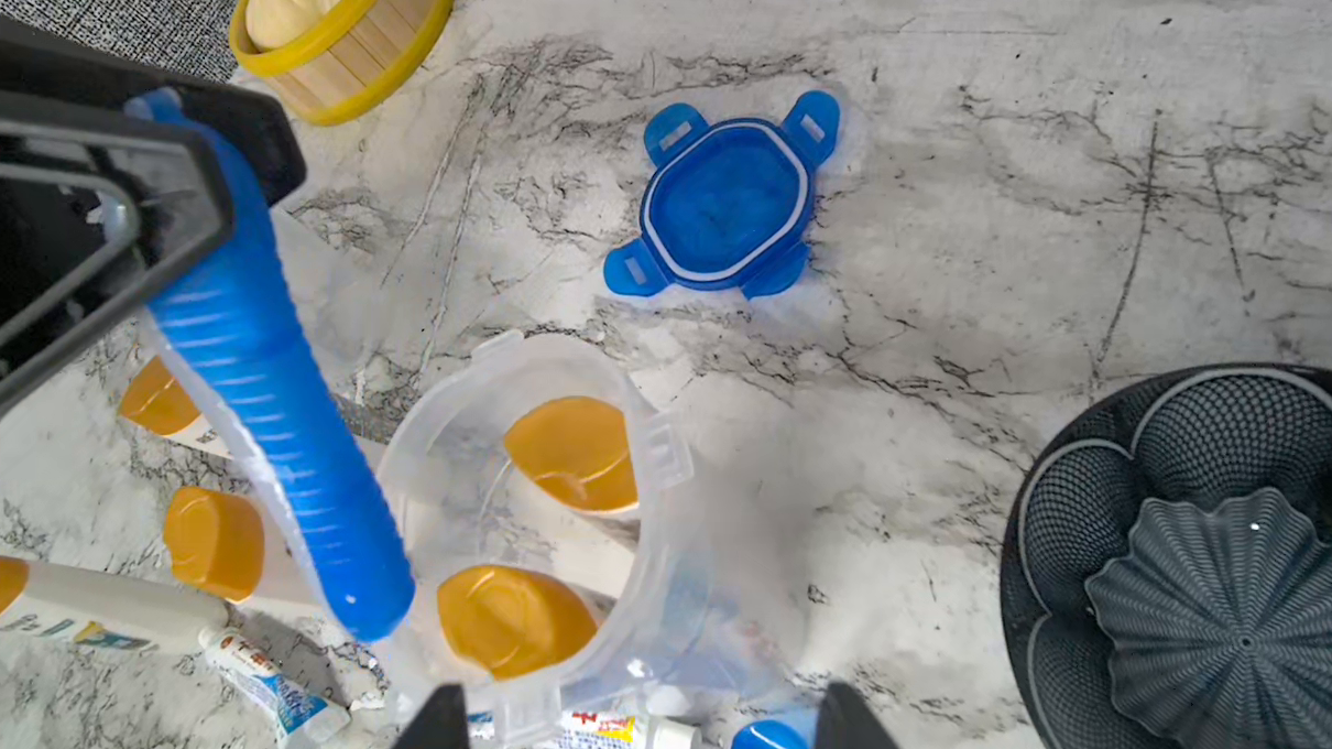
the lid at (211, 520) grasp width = 0.034 m
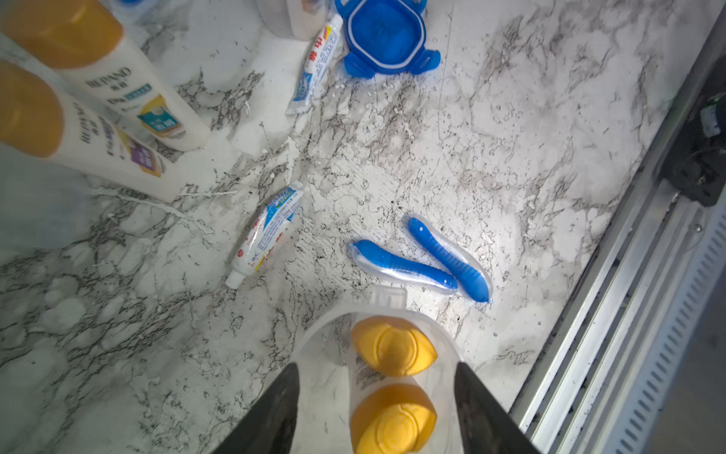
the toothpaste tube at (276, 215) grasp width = 0.023 m
